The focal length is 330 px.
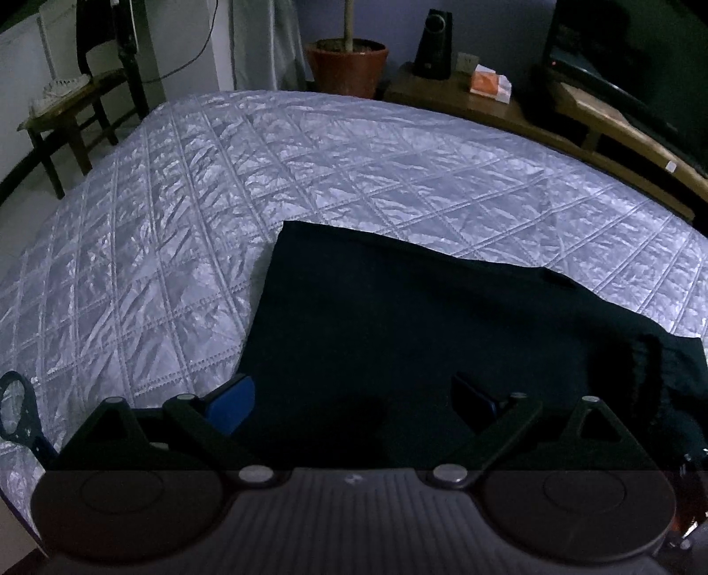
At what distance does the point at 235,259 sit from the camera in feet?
0.888

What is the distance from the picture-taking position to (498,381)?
21.2 cm

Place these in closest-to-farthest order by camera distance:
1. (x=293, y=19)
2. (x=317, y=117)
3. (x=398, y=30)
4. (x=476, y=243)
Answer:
(x=476, y=243), (x=317, y=117), (x=293, y=19), (x=398, y=30)

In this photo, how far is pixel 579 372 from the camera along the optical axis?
8.30 inches

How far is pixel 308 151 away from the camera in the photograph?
1.192ft

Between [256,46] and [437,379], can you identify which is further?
[256,46]

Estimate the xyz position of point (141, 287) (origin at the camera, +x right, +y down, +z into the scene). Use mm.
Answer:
(-185, -13, 252)

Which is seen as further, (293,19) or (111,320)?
(293,19)

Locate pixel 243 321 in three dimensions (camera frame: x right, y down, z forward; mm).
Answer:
(-80, 14, 239)

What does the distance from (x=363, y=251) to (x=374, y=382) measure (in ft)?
0.331

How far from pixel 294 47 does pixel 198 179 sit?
871mm

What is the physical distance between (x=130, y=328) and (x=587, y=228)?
0.488 meters

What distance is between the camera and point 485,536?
42 mm

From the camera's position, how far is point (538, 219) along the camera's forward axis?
318 mm

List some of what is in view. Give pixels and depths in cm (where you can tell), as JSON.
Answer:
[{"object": "orange box", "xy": [489, 84], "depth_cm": 79.7}, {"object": "wooden chair", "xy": [71, 111]}, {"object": "black garment", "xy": [421, 319], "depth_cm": 23.5}, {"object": "silver quilted bed", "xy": [177, 221], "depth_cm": 29.8}, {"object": "television", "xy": [642, 67]}, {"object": "potted plant", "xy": [348, 67], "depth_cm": 75.4}]

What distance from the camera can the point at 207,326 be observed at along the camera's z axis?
23.5 cm

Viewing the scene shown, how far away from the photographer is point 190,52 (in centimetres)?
74.6

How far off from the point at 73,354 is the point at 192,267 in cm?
14.0
